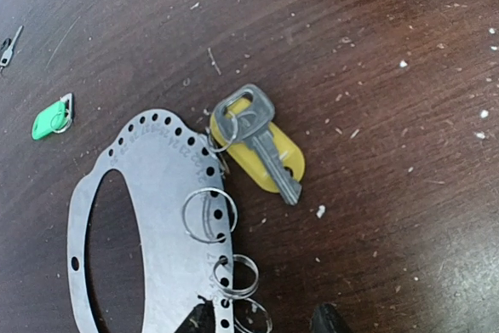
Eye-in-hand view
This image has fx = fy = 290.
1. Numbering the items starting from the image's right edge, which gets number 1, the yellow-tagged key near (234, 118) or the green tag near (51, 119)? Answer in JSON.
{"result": "the yellow-tagged key"}
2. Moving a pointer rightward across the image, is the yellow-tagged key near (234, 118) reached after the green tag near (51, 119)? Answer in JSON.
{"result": "yes"}
